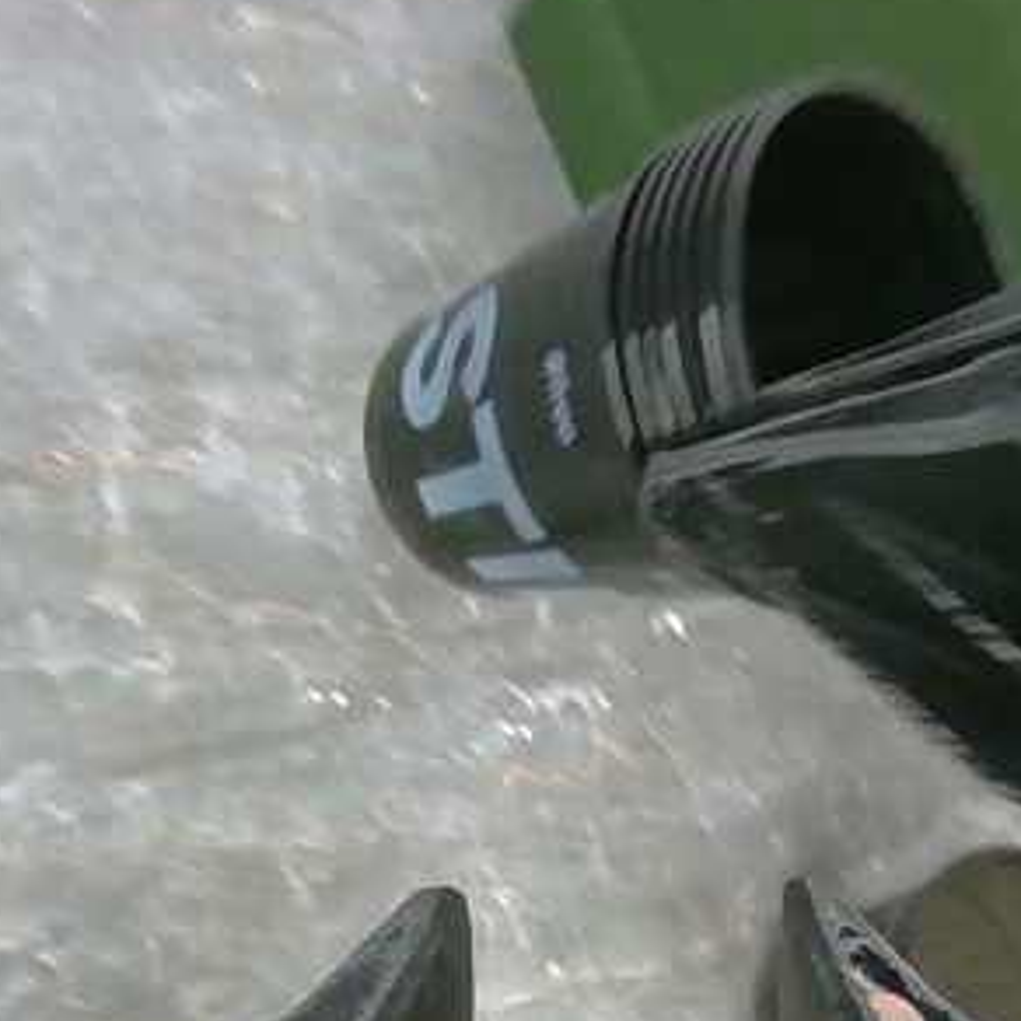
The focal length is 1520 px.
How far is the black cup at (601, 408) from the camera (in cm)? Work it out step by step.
Real size ≈ 13.1 cm
Endpoints: (408, 544), (949, 164)
Apparent size = √((949 − 408)² + (544 − 164)²) = 661 px
Distance = focal length × real size ÷ apparent size = 1520 × 13.1 ÷ 661 = 30.1 cm
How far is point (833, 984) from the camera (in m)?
0.114
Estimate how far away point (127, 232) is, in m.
0.451
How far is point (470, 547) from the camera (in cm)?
31.0
